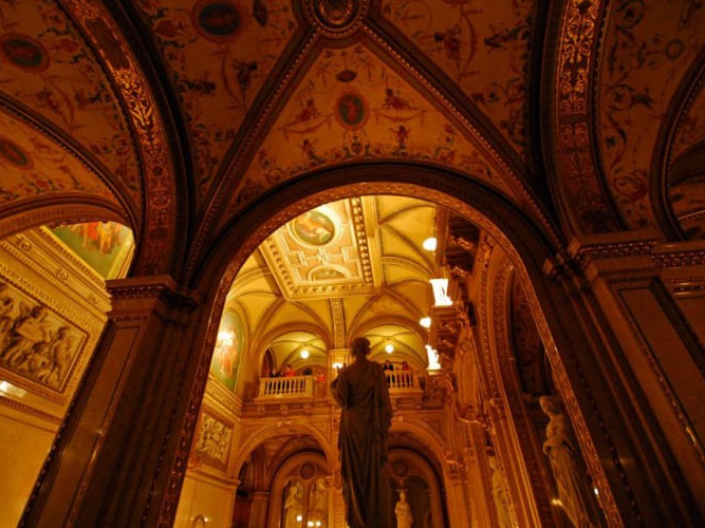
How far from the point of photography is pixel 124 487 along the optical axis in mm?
2882

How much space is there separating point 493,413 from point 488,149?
3.98 m

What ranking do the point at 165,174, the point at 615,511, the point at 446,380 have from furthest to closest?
the point at 446,380 → the point at 165,174 → the point at 615,511

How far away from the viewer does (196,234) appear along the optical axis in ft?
14.6

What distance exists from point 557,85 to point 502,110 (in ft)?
2.02

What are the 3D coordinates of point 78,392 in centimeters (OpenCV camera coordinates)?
(-239, 112, 320)

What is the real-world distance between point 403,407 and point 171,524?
937 cm

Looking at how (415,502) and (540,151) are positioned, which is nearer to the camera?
(540,151)

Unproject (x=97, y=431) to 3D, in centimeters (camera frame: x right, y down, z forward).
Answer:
(-206, 135, 297)

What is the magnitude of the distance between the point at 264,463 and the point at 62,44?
1420 centimetres

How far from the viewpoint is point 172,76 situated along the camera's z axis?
417 centimetres

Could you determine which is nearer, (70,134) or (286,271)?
(70,134)

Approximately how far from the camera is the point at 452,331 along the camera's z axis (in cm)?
754

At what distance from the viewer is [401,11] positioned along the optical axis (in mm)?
3888

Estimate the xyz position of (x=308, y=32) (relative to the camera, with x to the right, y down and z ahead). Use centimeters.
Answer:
(-48, -251, 405)

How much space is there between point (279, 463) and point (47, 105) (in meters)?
13.9

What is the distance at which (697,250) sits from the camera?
10.6 ft

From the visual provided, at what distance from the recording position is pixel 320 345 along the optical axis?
14.8 metres

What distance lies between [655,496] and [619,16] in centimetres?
384

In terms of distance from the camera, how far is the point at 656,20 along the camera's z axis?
3408 mm

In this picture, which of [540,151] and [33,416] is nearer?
[540,151]

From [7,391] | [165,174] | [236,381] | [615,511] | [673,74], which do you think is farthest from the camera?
[236,381]

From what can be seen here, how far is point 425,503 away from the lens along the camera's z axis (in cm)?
1449
